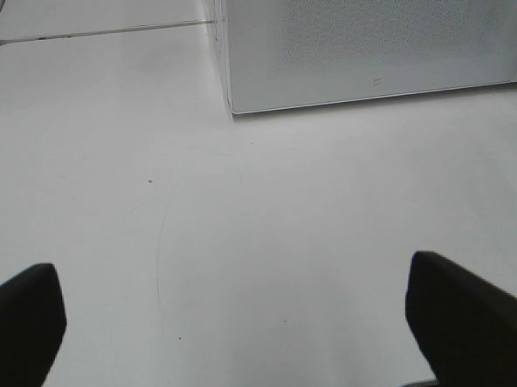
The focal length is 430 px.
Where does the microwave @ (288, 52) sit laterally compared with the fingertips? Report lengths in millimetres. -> right 60
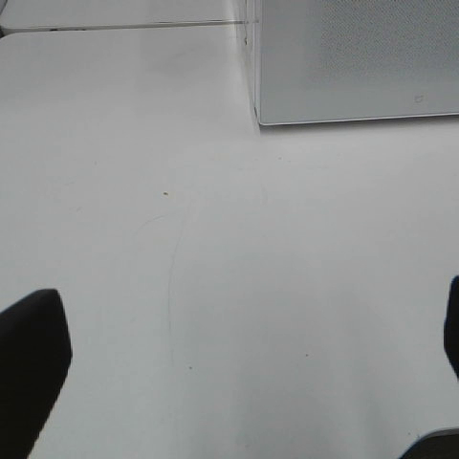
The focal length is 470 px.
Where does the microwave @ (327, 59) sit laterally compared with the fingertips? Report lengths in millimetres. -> right 71
